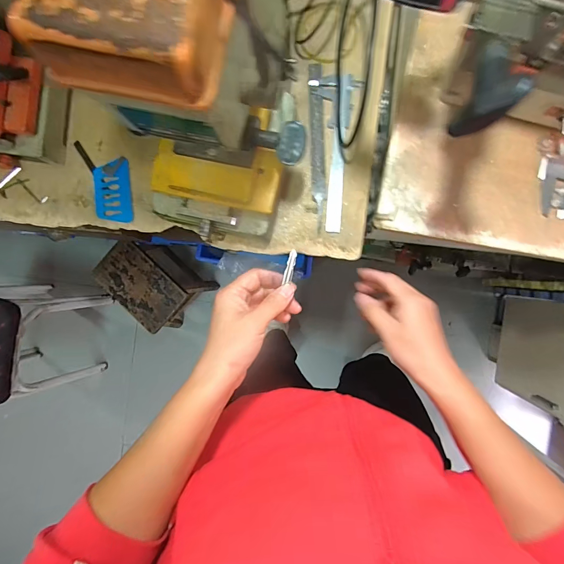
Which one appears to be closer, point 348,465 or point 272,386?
point 348,465

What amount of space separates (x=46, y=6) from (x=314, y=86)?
1.225 ft

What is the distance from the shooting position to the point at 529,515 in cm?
25.9

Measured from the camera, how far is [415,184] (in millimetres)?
351

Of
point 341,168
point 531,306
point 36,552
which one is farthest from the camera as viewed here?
point 531,306

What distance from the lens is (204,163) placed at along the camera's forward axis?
16.18 inches

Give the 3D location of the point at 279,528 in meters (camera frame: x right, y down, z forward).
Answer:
(-0.001, 0.144, 0.196)

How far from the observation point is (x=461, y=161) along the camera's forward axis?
34.1 cm

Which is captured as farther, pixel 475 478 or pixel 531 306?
pixel 531 306

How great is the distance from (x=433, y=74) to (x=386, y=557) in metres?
0.41

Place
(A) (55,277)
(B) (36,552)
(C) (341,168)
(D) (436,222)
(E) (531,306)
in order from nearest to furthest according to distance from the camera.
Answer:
(B) (36,552), (D) (436,222), (C) (341,168), (E) (531,306), (A) (55,277)

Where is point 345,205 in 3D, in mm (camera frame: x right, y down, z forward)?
(93, -111, 486)

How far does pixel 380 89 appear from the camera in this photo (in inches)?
19.07

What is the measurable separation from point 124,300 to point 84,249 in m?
0.67

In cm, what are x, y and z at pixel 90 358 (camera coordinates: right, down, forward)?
(-78.7, 31.4, 137.2)

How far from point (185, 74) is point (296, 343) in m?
1.11

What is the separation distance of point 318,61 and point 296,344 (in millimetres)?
934

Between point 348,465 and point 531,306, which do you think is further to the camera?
point 531,306

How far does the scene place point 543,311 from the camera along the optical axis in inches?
35.19

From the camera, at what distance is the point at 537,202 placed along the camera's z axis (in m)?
0.34

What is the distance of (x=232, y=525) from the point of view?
20.5 centimetres

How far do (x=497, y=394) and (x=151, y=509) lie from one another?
124.7cm

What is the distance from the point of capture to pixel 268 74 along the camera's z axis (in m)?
0.27
